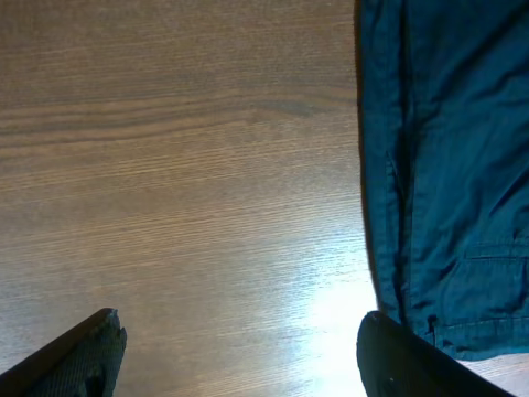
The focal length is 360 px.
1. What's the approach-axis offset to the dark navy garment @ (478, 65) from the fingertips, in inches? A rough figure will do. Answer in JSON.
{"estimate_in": 9}
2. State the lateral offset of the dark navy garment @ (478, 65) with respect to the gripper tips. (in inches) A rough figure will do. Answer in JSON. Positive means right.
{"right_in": 8}
